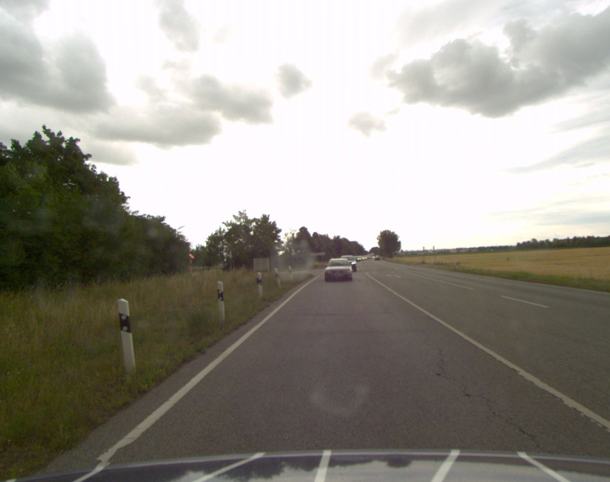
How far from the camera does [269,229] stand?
60545 millimetres

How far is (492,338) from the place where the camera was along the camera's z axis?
7028mm

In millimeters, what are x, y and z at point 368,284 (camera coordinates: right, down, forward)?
(3616, 2436, 20475)

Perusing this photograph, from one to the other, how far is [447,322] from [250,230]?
177ft

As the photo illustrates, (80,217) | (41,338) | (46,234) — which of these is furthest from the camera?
(80,217)

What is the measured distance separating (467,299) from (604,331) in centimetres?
597

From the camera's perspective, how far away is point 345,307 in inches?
479

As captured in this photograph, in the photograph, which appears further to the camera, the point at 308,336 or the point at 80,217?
the point at 80,217

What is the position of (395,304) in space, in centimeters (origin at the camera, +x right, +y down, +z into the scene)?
(310, 212, 1245)

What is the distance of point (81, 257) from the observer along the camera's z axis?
19.6 metres

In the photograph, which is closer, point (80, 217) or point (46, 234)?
point (46, 234)

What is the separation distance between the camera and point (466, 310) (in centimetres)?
1050

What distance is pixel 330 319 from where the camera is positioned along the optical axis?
32.6 feet

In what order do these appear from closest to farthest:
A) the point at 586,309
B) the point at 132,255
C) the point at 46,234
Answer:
the point at 586,309
the point at 46,234
the point at 132,255

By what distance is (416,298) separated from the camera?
539 inches

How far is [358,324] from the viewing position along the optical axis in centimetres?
891

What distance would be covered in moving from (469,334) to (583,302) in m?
6.79

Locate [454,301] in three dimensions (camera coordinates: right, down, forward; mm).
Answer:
(5237, 2082, 12655)

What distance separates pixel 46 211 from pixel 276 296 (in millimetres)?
14179

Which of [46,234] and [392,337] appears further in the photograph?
[46,234]

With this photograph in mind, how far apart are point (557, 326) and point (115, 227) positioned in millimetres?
21510

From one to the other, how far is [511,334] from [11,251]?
18501 mm

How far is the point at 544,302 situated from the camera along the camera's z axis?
11.5 metres
